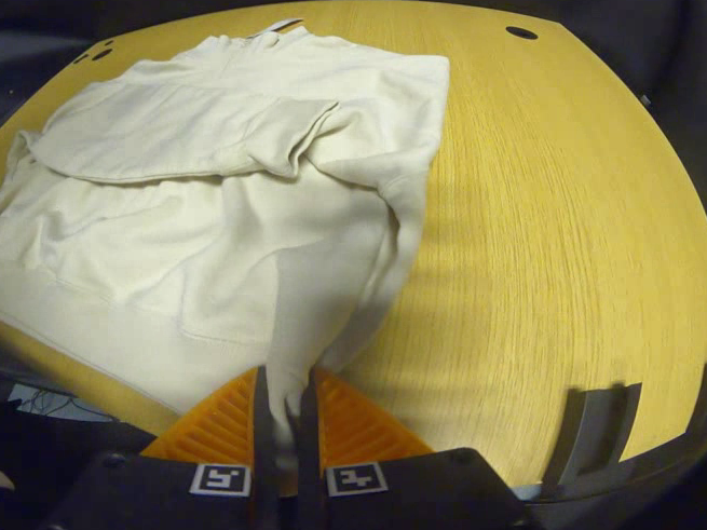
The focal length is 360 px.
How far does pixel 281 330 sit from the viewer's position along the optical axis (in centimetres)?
18.2

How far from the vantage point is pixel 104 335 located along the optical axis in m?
0.177

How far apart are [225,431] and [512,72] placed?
18.76 inches

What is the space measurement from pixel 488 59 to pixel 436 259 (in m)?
0.343

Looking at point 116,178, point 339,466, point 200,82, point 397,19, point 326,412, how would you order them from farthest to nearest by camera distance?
point 397,19 → point 200,82 → point 116,178 → point 326,412 → point 339,466

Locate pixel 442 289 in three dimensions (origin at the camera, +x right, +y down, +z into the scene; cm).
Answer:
(5.6, 1.9, 21.5)

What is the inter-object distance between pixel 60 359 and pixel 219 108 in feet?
0.973

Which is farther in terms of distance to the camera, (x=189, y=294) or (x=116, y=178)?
(x=116, y=178)

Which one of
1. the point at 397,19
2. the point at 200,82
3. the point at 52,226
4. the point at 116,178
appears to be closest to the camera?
the point at 52,226

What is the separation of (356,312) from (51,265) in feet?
0.761

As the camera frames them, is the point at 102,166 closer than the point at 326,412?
No

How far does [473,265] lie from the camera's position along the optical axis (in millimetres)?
223

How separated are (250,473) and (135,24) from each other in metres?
0.931

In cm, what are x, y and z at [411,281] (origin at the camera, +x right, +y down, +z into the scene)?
(3.7, 1.2, 21.9)

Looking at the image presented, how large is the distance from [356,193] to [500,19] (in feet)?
1.808

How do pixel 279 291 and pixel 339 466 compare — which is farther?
pixel 279 291

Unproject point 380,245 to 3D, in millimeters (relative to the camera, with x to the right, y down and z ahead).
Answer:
(17, -13, 218)

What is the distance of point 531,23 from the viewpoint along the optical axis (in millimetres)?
443

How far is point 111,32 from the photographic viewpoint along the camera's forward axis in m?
0.499

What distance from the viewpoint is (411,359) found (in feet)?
0.638

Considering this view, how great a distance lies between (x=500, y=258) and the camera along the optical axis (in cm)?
22.5

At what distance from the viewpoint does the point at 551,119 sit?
0.296 metres

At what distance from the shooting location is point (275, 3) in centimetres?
50.0
